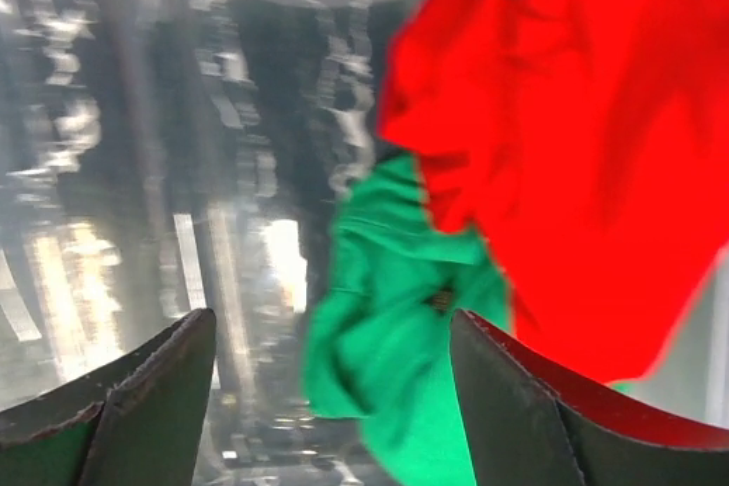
(1) In an upside-down mirrored copy of this picture, flipped only top to bottom, which half holds the part of the red t-shirt at (585, 117): right or left?
Solution: Right.
(2) Suppose I mirror this picture across its horizontal axis. Would the red t-shirt at (585, 117) then appear on the left or right?
Solution: Right.
